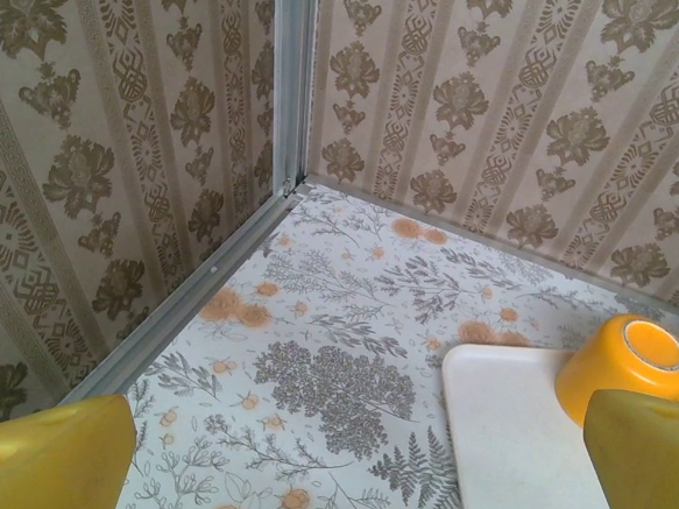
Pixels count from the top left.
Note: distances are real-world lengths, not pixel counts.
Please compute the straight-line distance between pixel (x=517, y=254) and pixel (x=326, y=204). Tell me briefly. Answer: Straight line: 26.7cm.
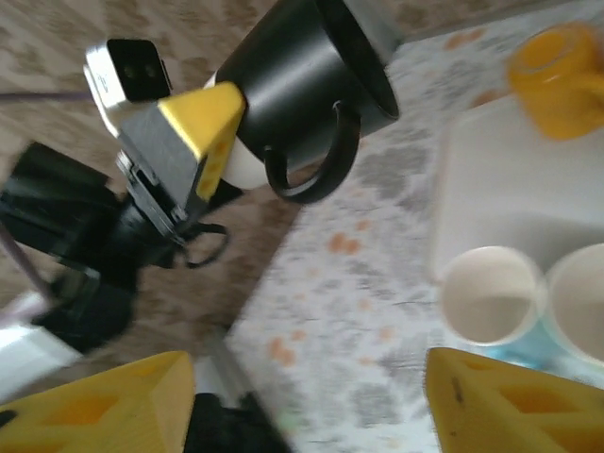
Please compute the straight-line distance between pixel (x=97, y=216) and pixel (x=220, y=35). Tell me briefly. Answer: Straight line: 50.7cm.
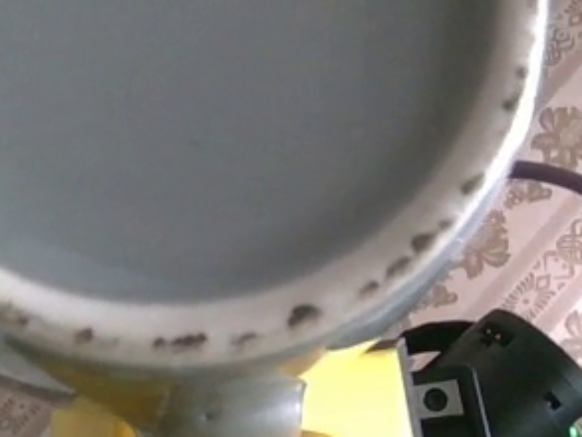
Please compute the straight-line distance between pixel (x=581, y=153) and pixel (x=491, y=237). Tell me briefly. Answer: Straight line: 11.8cm.
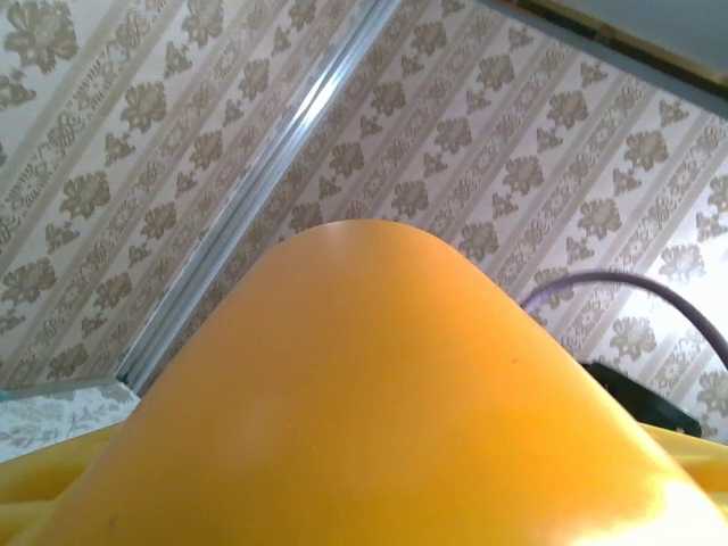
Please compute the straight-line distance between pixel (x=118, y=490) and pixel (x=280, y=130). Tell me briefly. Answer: Straight line: 82.4cm.
